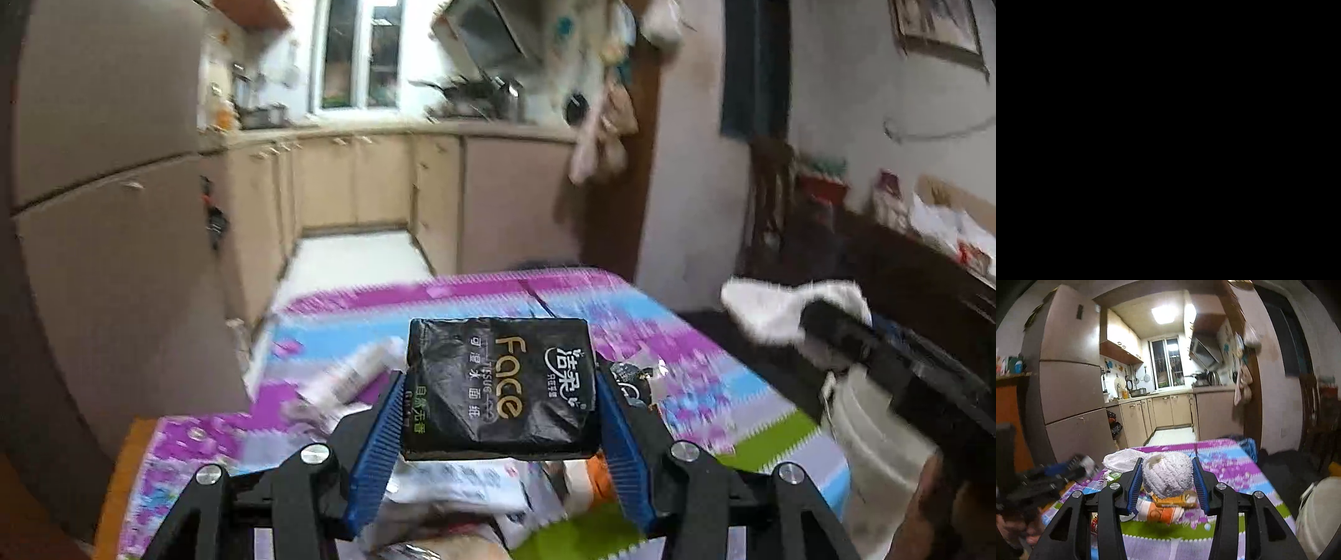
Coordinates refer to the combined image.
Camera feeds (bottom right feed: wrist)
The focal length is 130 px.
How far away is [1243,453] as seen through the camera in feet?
1.493

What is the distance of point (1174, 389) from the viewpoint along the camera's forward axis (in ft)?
10.296

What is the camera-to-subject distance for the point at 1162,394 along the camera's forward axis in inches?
109.01

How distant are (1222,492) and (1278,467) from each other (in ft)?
3.432

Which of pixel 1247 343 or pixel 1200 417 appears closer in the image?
pixel 1247 343

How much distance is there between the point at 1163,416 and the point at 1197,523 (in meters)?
2.729

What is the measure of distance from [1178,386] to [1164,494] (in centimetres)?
326.6

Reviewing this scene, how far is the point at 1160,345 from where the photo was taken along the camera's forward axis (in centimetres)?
291.5

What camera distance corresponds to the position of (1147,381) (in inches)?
121.56

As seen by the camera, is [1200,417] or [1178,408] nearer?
[1200,417]

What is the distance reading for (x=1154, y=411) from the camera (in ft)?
9.412

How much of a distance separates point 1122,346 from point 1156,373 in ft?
4.734

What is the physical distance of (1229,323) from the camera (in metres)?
1.038

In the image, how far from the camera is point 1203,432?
52.72 inches

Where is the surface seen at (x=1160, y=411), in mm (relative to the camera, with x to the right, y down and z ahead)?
(-180, -334, 2878)

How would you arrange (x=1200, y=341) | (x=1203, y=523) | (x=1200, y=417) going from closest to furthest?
1. (x=1203, y=523)
2. (x=1200, y=417)
3. (x=1200, y=341)

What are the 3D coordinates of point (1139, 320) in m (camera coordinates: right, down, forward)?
(-0.536, -2.036, 1.880)
